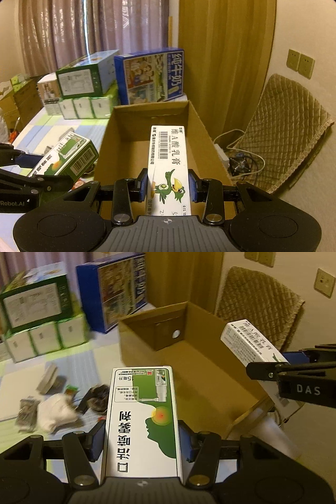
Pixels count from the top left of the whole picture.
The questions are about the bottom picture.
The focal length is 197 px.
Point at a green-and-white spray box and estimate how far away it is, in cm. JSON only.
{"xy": [142, 420], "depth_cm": 14.3}
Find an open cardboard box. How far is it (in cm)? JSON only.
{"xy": [190, 359], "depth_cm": 52.6}
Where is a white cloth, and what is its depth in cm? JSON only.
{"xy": [57, 412], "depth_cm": 34.6}
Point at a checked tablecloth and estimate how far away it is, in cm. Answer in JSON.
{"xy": [3, 388], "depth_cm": 44.5}
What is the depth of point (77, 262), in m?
1.270
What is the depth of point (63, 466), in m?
0.311
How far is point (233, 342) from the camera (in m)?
0.206
